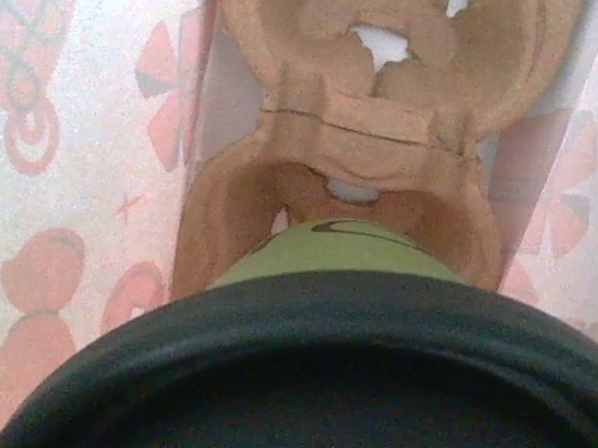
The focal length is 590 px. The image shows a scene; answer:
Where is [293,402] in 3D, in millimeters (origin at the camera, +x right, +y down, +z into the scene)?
(-1, 16, 52)

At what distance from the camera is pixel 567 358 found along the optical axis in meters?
0.05

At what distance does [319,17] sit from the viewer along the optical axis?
15.4 centimetres

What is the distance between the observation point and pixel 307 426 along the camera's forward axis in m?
0.05

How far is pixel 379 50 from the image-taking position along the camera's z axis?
0.16m

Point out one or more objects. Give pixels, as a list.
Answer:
- bag (15, 203)
- brown cardboard cup carrier (360, 188)

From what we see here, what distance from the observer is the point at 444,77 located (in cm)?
15.5

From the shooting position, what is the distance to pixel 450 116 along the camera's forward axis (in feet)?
0.51

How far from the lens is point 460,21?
0.504 feet

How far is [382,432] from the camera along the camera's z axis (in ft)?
0.16

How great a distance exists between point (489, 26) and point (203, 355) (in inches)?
5.10

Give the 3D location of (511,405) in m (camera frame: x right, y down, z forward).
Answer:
(0.020, 0.017, 0.054)

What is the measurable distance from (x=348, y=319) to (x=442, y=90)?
0.381 feet
